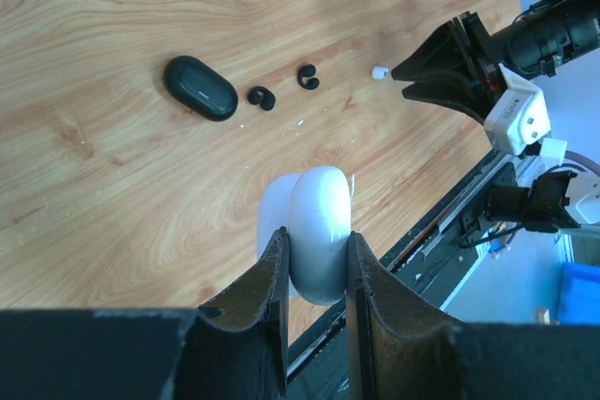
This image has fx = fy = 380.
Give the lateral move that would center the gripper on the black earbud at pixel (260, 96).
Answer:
It's 0.063m to the left.
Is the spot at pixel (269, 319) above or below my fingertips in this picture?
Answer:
The spot at pixel (269, 319) appears below the fingertips in the picture.
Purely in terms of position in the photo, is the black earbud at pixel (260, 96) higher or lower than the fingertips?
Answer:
In the photo, the black earbud at pixel (260, 96) appears higher than the fingertips.
